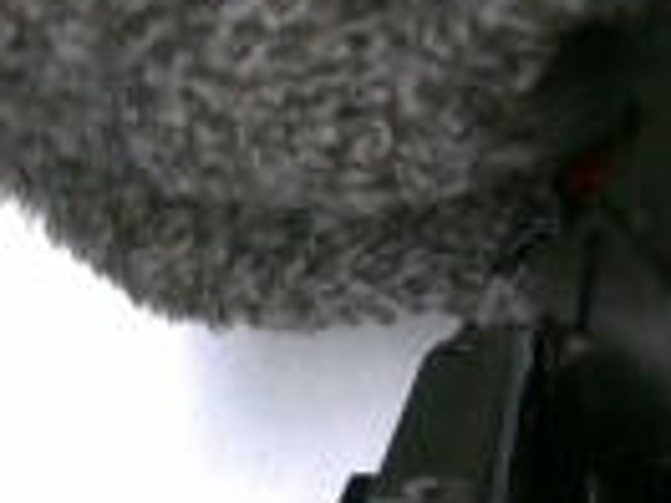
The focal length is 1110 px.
If I'm looking through this camera, how far away is the point at (332, 388)? In cm, please. -> Close to 20.4 cm.
distance from camera to the point at (114, 439)? In cm, please. -> Looks like 20.6 cm.
Tell me the distance from the viewpoint to the point at (170, 419). In cm, please. -> About 20.6 cm from the camera.
Report the depth value at the point at (444, 449). In cm, please. -> 8.0 cm or so.
For this image, determine the depth of the point at (17, 490). In cm, please. -> About 20.4 cm.
Is the point at (399, 378) less than 50 cm from the camera? True or false? -> True.
Camera-to-point at (221, 363) range? In cm, please. -> Approximately 20.8 cm.
How far are the point at (399, 378) and the point at (17, 490) from each other? In cm, please. -> Looks like 6.8 cm.
